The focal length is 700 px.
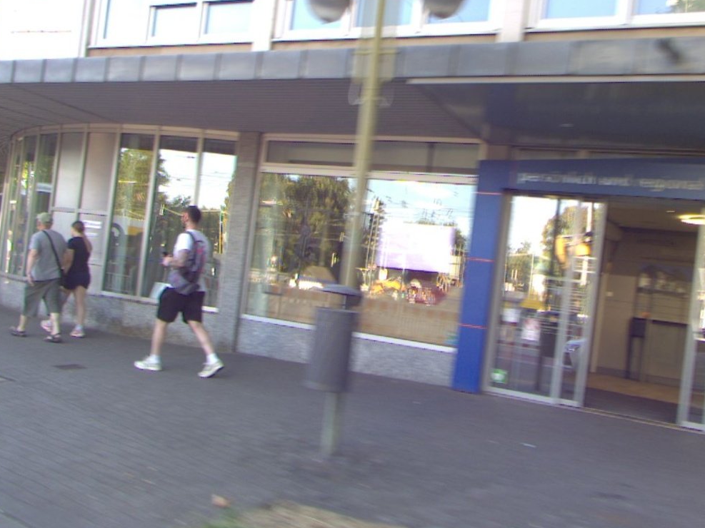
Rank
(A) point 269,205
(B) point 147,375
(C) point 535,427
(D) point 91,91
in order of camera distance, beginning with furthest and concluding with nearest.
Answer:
(A) point 269,205 > (D) point 91,91 > (B) point 147,375 > (C) point 535,427

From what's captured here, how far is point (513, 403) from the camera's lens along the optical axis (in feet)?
26.1

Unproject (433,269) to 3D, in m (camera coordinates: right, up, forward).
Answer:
(1.04, -0.07, 8.99)

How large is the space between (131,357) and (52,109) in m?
3.82

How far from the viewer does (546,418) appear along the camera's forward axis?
7316 mm

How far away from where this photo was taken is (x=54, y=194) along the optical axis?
38.6ft

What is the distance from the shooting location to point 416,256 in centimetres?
913

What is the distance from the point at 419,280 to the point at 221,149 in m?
3.62

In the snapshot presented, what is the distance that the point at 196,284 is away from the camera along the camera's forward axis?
315 inches

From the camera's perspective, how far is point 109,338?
415 inches

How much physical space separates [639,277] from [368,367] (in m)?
6.27

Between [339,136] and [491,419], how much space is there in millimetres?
4317

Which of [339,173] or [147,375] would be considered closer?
[147,375]

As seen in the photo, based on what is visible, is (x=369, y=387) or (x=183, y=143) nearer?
(x=369, y=387)

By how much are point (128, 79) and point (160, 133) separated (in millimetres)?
2464

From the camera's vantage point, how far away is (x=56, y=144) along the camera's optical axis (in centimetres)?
1269

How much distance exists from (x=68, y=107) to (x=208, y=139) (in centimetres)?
190

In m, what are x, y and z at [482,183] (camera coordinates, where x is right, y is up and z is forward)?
(1.56, 0.93, 8.34)

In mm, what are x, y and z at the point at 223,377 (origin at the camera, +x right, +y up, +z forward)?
(-1486, -1266, 8258)

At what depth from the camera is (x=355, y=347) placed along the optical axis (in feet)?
17.2

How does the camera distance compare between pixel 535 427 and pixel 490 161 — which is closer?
pixel 535 427

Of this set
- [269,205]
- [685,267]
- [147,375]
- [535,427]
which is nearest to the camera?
[535,427]

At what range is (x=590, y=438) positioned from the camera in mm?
6635
